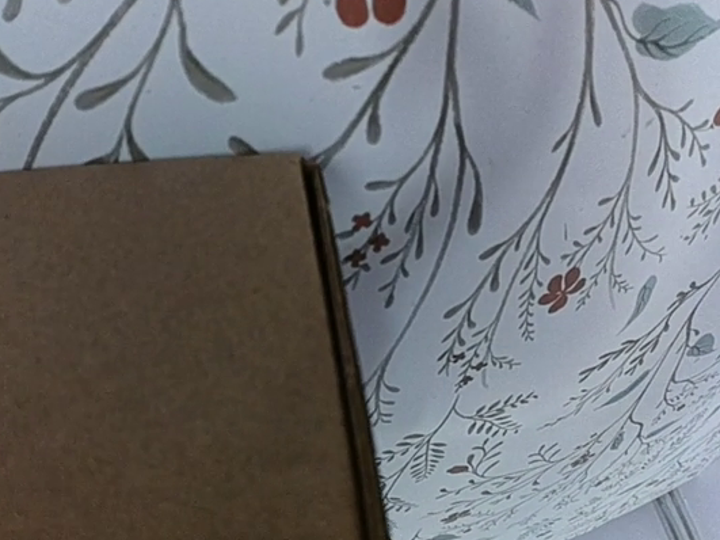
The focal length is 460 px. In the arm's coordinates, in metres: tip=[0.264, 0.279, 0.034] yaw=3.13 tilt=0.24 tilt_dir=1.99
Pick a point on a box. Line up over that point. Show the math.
Box: pixel (109, 372)
Spot straight below the gripper: (287, 389)
Error right in the image ≈ -0.024 m
Error up in the image ≈ 0.054 m
Image right, in the arm's axes = (cos(yaw), sin(yaw)) = (cos(3.13), sin(3.13)) = (-1.000, 0.012)
Image up, in the arm's axes = (-sin(yaw), cos(yaw)) = (-0.012, -1.000)
Move = error right · image right + error up · image up = -0.024 · (-1.000, 0.012) + 0.054 · (-0.012, -1.000) = (0.023, -0.054) m
New position = tip + move = (0.264, 0.279) + (0.023, -0.054) = (0.287, 0.225) m
Length of the move = √(0.023² + (-0.054)²) = 0.059 m
Lined up before moving (within 0.02 m)? 0.059 ≥ 0.02, so no
